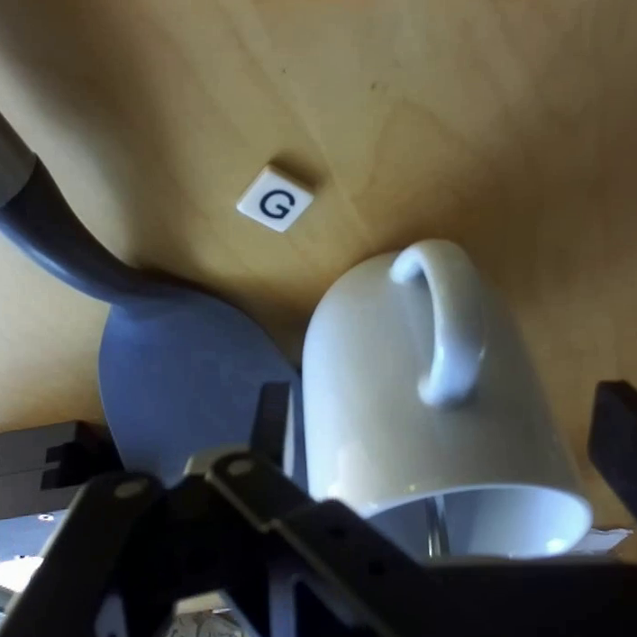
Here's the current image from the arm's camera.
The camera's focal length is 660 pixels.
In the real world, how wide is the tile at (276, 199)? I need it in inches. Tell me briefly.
The true width of the tile at (276, 199) is 0.7 inches.
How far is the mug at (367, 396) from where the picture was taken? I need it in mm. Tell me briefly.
Measured from the camera, the mug at (367, 396) is 190 millimetres away.
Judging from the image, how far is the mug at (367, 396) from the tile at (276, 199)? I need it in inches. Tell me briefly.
The Euclidean distance from the mug at (367, 396) to the tile at (276, 199) measures 2.6 inches.
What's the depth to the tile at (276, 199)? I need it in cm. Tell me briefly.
The range from the camera to the tile at (276, 199) is 20.4 centimetres.
